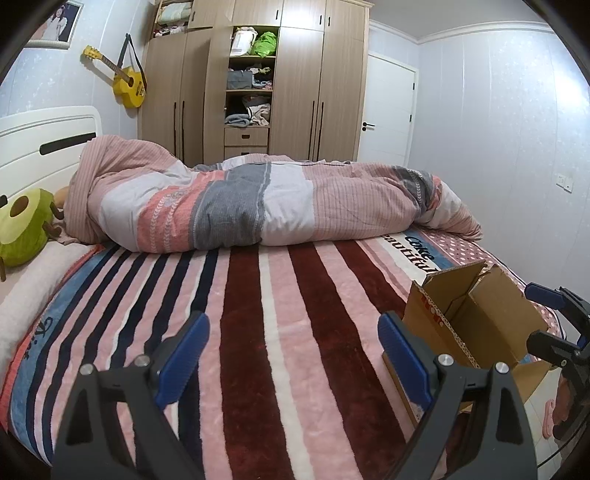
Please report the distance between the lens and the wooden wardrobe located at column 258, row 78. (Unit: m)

1.60

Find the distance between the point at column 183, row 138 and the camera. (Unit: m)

1.70

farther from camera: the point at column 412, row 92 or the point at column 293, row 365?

point at column 412, row 92

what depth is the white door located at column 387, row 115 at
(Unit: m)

2.31

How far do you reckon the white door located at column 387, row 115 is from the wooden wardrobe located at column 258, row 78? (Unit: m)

1.67

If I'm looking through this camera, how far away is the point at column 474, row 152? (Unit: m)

1.54

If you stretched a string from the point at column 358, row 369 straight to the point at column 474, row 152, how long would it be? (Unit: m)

2.37

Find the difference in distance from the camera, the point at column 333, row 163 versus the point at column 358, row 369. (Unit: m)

0.70

